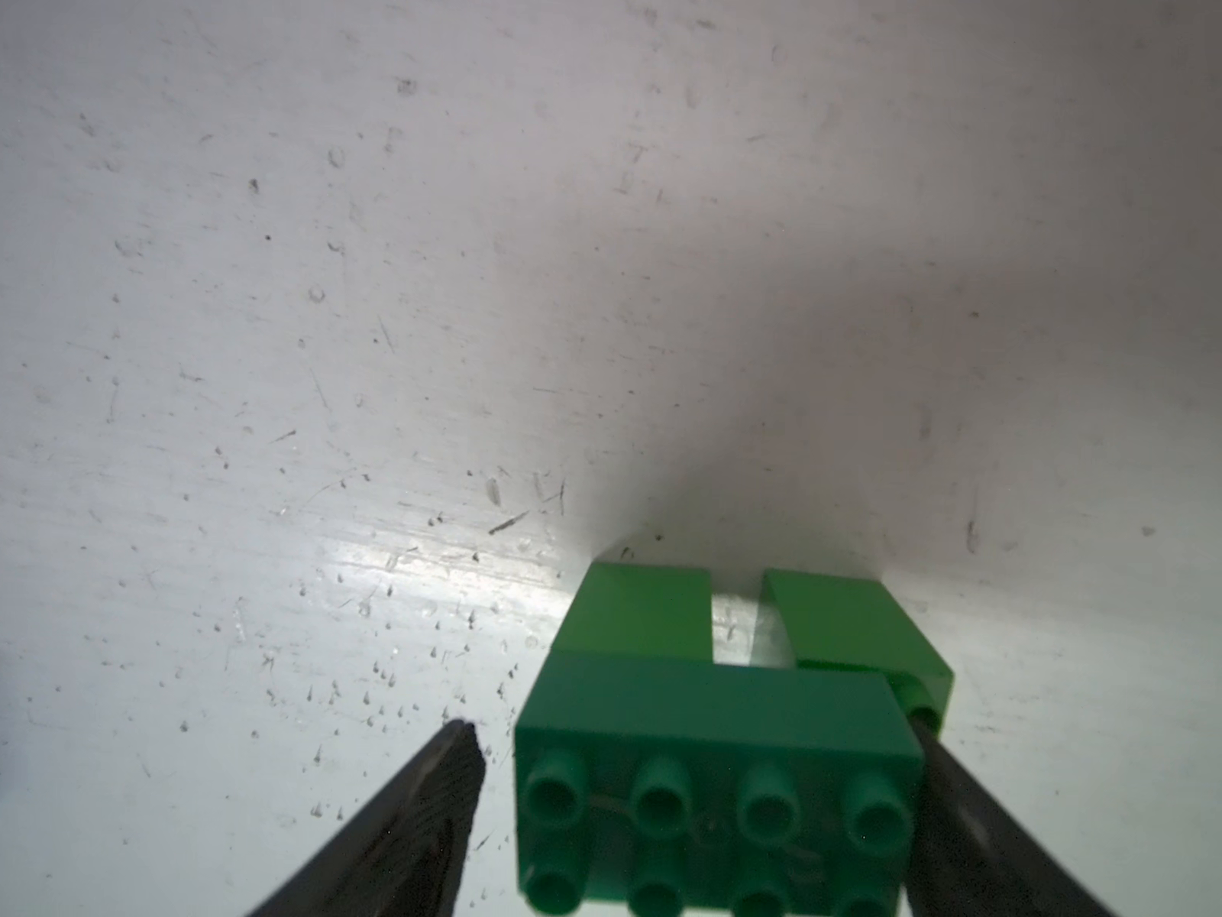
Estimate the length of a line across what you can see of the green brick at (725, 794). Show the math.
Real size ~ 5.7 cm
Opposite edges: (515, 774), (913, 812)
Apparent size = sqrt((913 - 515)**2 + (812 - 774)**2) = 400 px
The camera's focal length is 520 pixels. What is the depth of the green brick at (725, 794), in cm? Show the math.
Depth = focal length * real size / apparent size = 520 * 5.7 / 400 = 7.4 cm
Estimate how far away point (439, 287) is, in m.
0.119
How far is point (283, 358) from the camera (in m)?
0.122
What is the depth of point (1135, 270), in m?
0.122
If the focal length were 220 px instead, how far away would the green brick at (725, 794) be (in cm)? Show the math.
Depth = focal length * real size / apparent size = 220 * 5.7 / 400 = 3.1 cm
